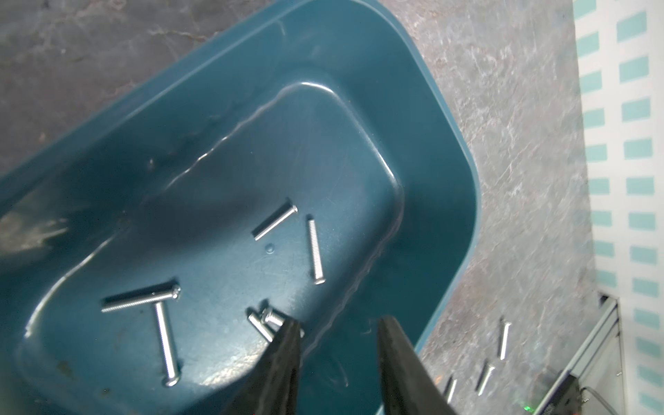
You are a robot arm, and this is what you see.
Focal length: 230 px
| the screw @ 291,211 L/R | Left |
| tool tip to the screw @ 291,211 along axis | 3 inches |
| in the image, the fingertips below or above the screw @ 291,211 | Below |
